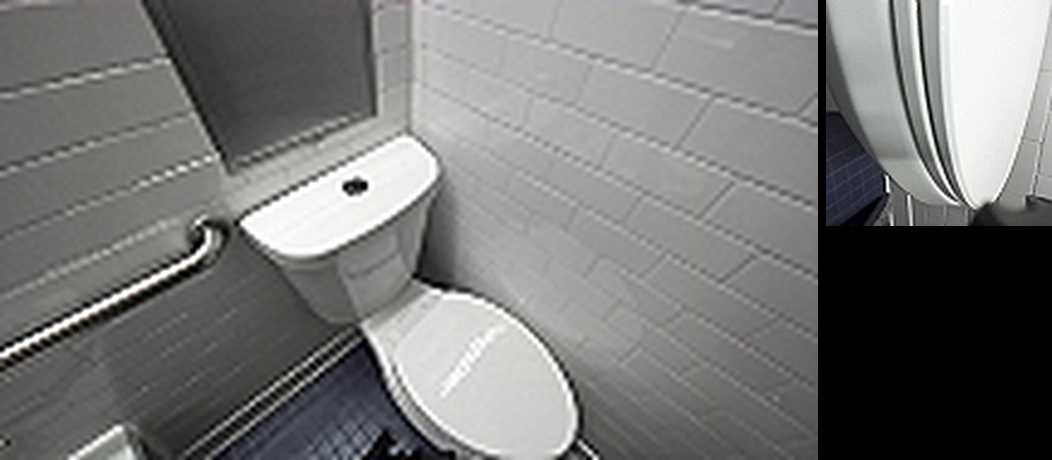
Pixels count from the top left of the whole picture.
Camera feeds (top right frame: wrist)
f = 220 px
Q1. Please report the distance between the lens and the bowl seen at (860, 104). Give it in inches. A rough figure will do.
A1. 7

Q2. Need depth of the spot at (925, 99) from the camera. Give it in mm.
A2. 164

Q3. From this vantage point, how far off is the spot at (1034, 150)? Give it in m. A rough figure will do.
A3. 0.50

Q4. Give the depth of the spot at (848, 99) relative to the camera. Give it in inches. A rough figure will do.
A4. 7

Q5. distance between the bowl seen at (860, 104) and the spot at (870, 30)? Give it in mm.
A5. 64

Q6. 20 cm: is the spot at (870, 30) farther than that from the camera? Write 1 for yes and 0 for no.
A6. 0

